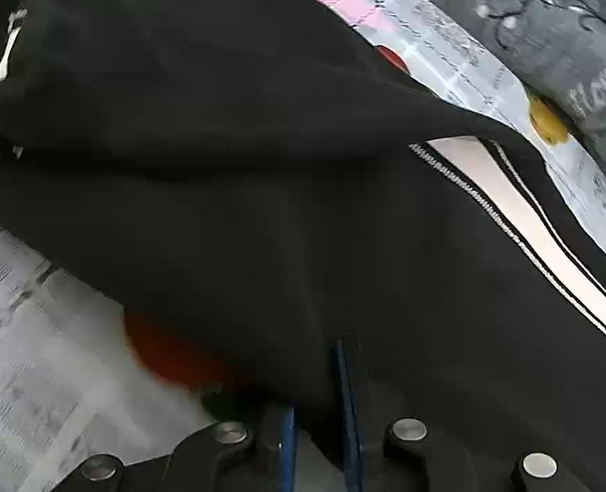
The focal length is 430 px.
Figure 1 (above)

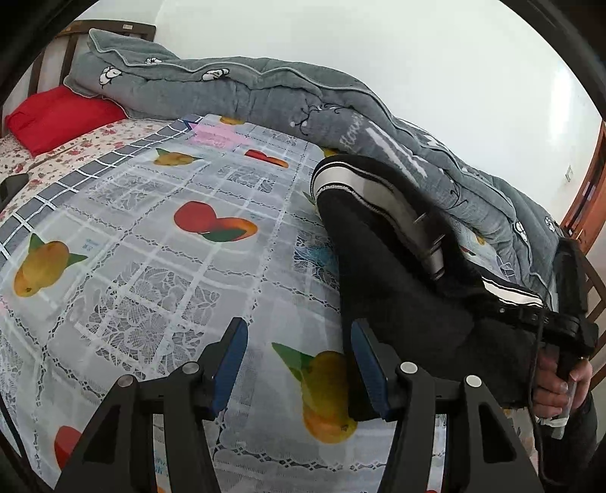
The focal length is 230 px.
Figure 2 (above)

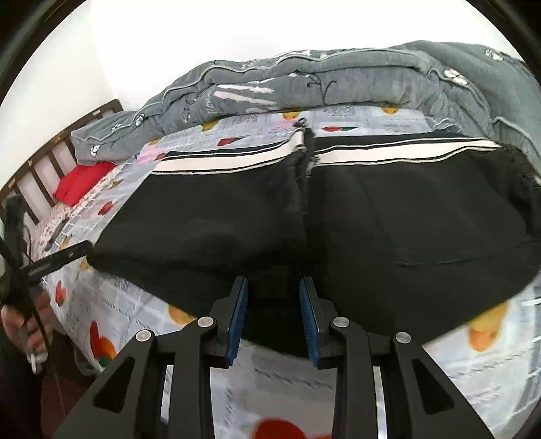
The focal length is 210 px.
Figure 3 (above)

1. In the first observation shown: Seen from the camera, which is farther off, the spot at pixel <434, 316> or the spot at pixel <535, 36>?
The spot at pixel <535, 36>.
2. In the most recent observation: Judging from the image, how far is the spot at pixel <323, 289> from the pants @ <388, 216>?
Around 9.5 cm.
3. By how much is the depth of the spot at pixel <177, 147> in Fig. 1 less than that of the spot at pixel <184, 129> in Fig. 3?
48.7 cm.
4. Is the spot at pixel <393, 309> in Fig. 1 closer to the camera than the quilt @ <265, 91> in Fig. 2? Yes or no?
Yes.
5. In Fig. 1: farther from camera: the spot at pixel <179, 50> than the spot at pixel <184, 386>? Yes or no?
Yes.
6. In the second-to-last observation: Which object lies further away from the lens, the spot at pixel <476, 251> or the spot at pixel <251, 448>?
The spot at pixel <476, 251>.
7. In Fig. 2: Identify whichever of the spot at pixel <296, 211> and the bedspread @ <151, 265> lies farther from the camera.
The spot at pixel <296, 211>.
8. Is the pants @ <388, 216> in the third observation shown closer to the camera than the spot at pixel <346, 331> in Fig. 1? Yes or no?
No.
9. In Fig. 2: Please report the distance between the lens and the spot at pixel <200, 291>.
Around 15.0 cm.
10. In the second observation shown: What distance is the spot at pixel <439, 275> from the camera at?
Around 19.9 cm.
